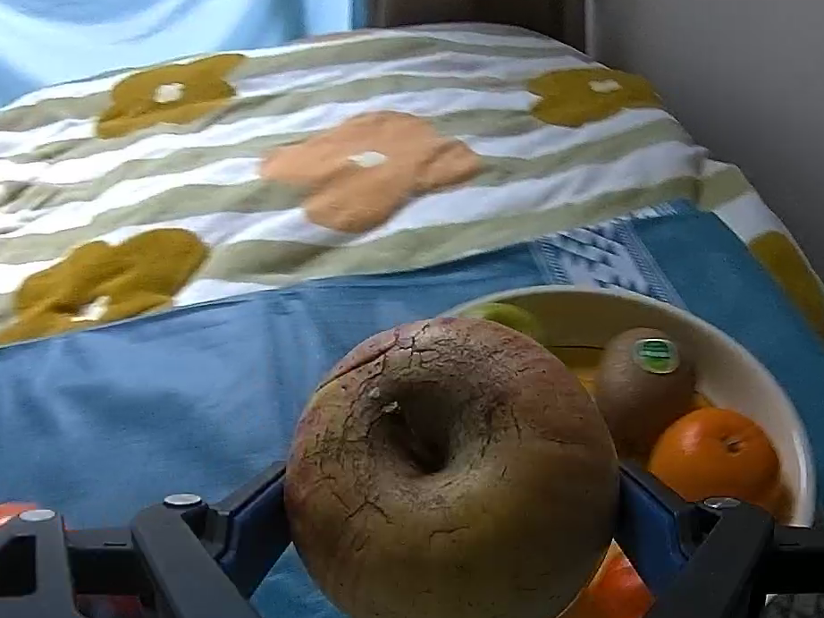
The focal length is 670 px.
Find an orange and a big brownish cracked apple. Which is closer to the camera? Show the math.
Orange: at (715, 449), depth ≈ 25.4 cm
Big brownish cracked apple: at (452, 469), depth ≈ 11.6 cm
Depths: 11.6 < 25.4
Closer to the camera: big brownish cracked apple
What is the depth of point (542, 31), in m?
1.494
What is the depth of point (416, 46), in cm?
117.3
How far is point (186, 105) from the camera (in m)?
1.038
